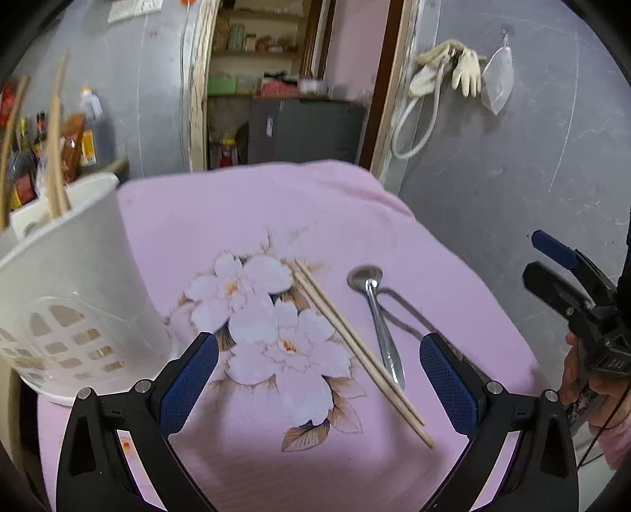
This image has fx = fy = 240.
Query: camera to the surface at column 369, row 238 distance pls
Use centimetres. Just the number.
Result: 29.1
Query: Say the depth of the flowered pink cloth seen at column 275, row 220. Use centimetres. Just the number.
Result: 29.0
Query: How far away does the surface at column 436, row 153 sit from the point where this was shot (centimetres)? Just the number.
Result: 78.6
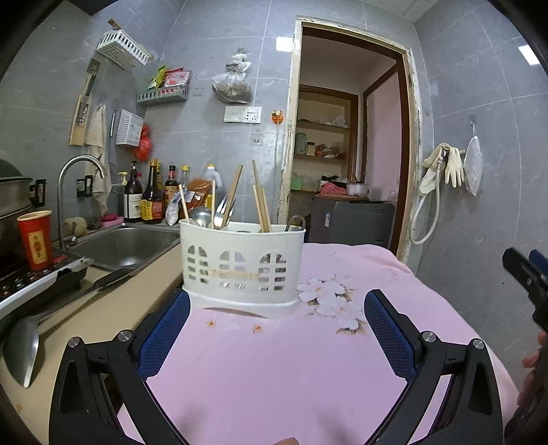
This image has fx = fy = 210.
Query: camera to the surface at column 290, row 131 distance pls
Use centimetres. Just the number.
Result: 89.5
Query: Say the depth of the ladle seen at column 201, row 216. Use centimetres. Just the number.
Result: 33.1
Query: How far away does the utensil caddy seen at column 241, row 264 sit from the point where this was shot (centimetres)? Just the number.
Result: 27.2
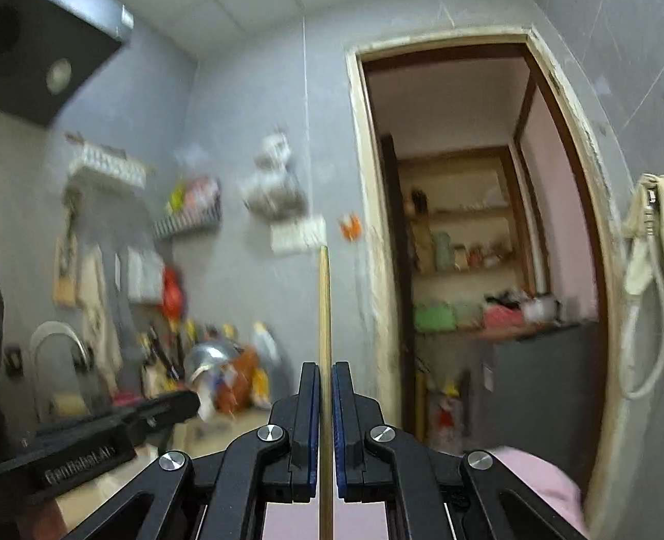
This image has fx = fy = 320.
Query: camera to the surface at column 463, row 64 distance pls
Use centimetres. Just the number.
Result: 140.3
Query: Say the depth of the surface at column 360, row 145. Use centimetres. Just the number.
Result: 91.1
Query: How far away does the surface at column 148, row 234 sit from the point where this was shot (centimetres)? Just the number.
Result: 99.2
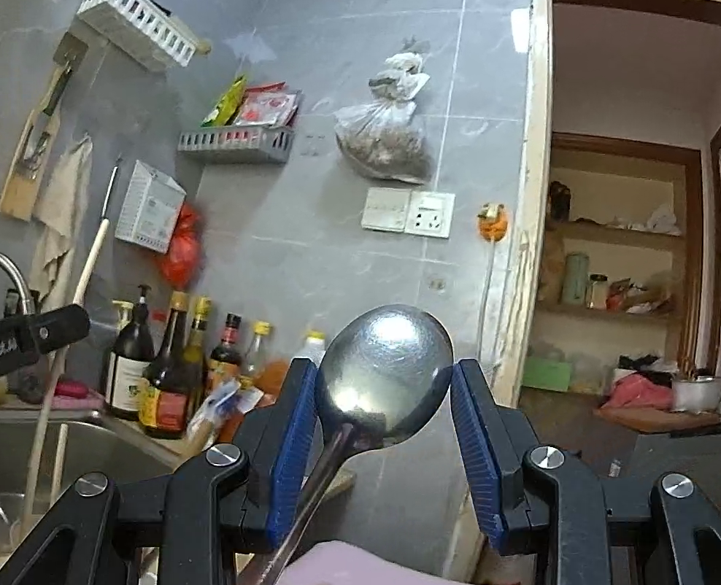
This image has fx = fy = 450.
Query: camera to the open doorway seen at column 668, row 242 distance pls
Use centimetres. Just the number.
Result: 175.4
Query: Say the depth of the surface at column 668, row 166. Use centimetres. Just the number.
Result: 174.0
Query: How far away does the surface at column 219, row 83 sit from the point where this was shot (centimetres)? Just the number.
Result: 101.2
